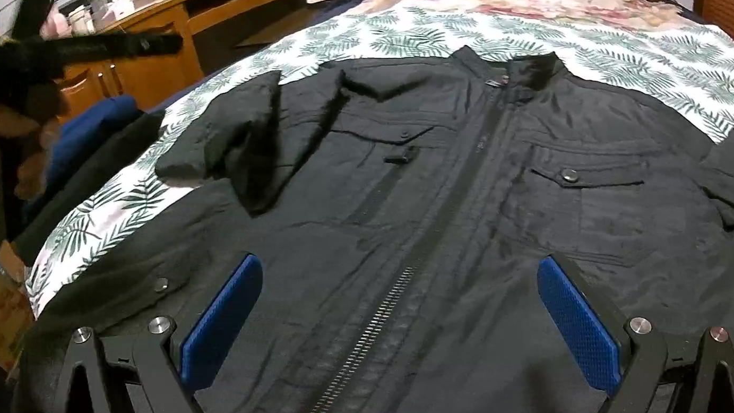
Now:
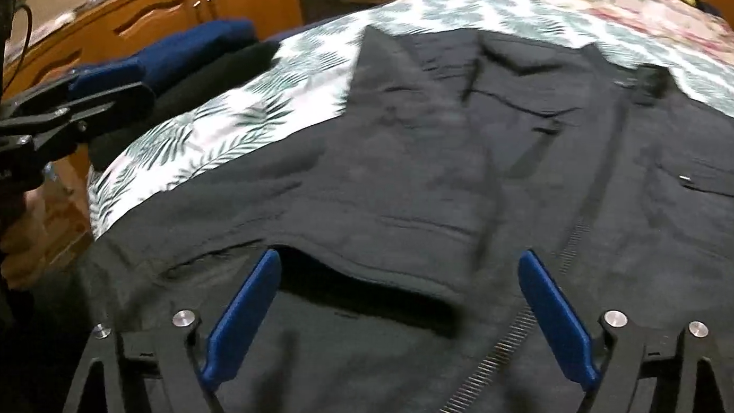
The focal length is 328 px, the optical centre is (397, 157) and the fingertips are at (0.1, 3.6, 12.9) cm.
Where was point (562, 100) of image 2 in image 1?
[423, 119]
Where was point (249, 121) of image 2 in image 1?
[133, 203]
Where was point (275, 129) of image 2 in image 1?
[154, 208]
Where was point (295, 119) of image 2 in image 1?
[169, 196]
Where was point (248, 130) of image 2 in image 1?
[132, 212]
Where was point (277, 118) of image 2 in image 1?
[155, 197]
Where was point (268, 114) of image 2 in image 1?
[148, 195]
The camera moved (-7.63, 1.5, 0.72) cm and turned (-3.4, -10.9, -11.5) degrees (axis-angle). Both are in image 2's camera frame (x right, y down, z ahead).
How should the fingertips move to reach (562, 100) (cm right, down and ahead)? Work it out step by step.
Same point in image 1: (423, 119)
Lens distortion: too large to triangulate
Depth ≈ 31.1 cm
Right of the camera ≈ 17.4 cm
Down from the camera ≈ -6.1 cm
From the fingertips = (right, down, depth) - fingertips = (17.4, -6.1, 31.1) - (0.1, 3.6, 12.9) = (17.3, -9.7, 18.2) cm
Is that point where the fingertips would close? no
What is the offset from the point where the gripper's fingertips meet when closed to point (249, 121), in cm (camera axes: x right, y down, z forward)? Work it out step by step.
Same point in image 1: (133, 203)
Lens distortion: too large to triangulate
Depth ≈ 32.3 cm
Right of the camera ≈ -15.8 cm
Down from the camera ≈ -3.8 cm
From the fingertips = (right, down, depth) - fingertips = (-15.8, -3.8, 32.3) - (0.1, 3.6, 12.9) = (-15.9, -7.4, 19.4) cm
Is that point where the fingertips would close? no
